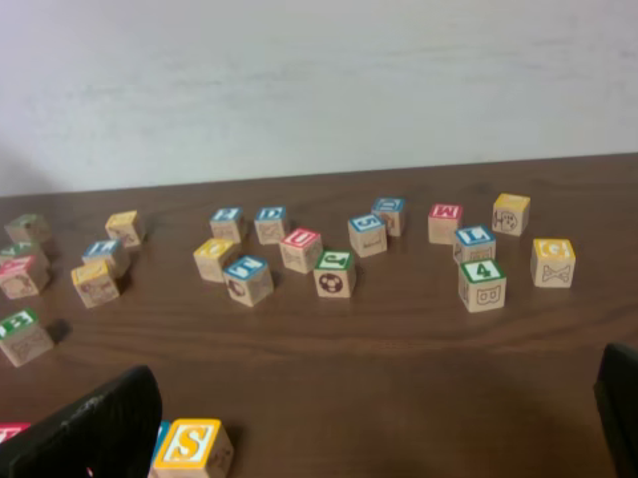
For the fingers to line up with the yellow-faced cube at (511, 211), the hand should shift 143 mm right.
Compared with the jaws, the light-wood cube at (552, 259) is off to the right.
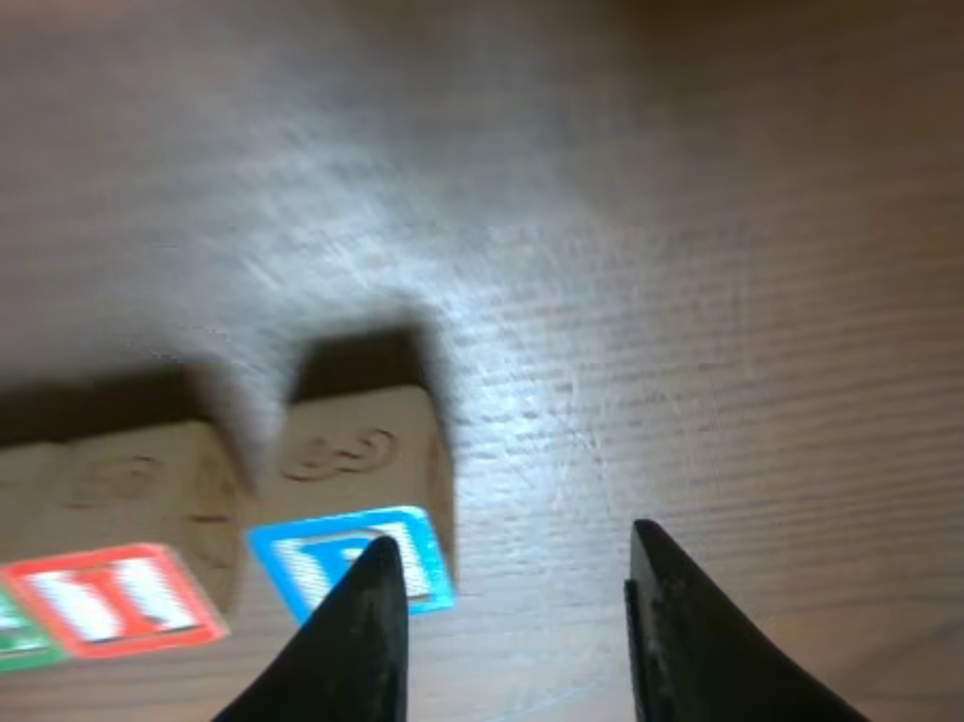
For the fingers to line up with the cube at (360, 468), the hand should shift 24 mm left.
Compared with the jaws, the red block at (116, 601) is off to the left.
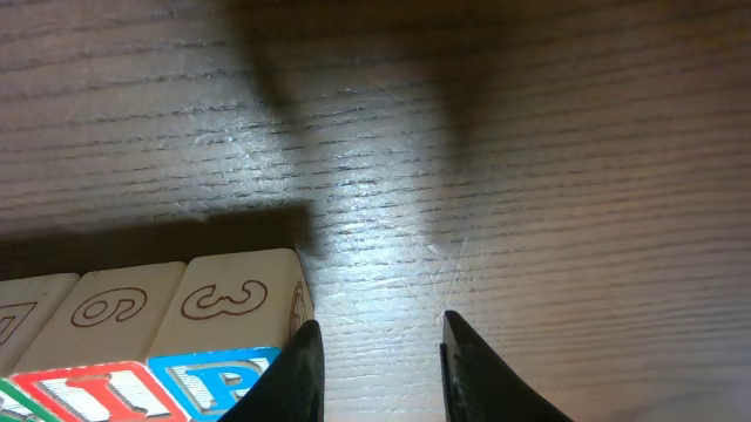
For the fingers to line up with the light-wood cube at (241, 305), the hand should shift 30 mm left.
